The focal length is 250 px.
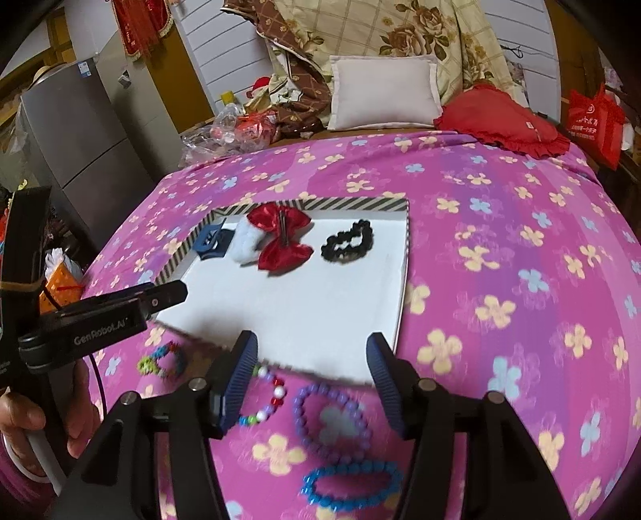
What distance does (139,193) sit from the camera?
120.4cm

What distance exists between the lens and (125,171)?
42.40 inches

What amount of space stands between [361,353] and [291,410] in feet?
0.261

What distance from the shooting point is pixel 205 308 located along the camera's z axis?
0.975ft

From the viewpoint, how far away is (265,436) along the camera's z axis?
0.576 ft

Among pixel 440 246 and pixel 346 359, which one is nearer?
pixel 346 359

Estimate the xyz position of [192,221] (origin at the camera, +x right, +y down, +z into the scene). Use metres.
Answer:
(-0.263, -0.118, 0.498)

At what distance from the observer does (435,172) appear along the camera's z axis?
14.64 inches

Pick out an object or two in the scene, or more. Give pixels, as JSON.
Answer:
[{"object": "grey fridge", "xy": [80, 152]}, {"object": "purple bead bracelet", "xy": [331, 420]}, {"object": "blue bead bracelet", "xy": [351, 482]}]

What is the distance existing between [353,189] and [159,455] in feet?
1.535

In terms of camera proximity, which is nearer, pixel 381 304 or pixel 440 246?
pixel 381 304

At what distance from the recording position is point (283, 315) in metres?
0.258

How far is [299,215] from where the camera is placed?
0.325 metres

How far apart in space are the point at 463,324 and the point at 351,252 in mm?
145

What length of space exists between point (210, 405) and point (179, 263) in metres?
0.335

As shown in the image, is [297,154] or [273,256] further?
[297,154]

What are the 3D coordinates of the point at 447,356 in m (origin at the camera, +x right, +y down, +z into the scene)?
(0.119, 0.072, 0.179)

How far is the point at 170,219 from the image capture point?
560 mm
